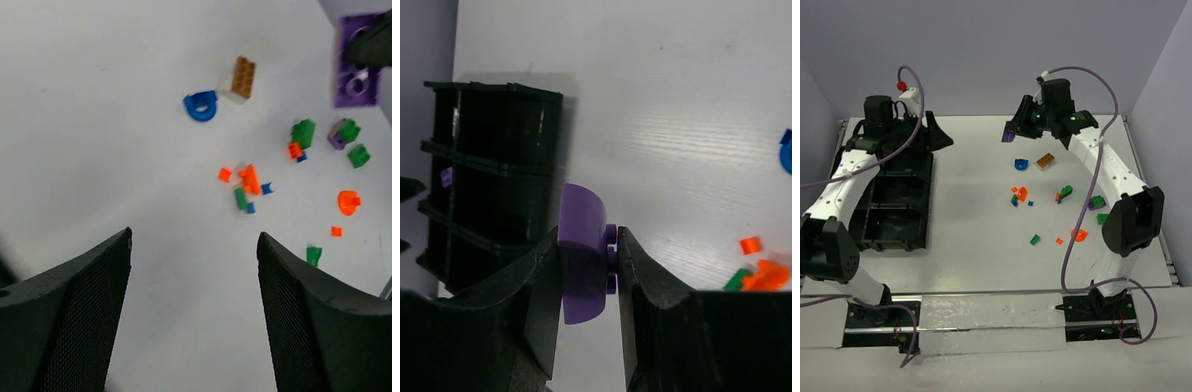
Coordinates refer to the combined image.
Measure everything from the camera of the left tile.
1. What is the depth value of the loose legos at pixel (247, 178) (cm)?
46.2 centimeters.
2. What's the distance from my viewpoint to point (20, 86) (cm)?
36.9 centimeters.
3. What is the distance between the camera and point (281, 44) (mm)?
587 millimeters.
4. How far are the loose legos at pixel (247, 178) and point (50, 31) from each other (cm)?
31.8 centimeters.
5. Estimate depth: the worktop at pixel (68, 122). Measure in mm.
385 millimeters.
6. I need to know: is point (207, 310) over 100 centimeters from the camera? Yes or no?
No.
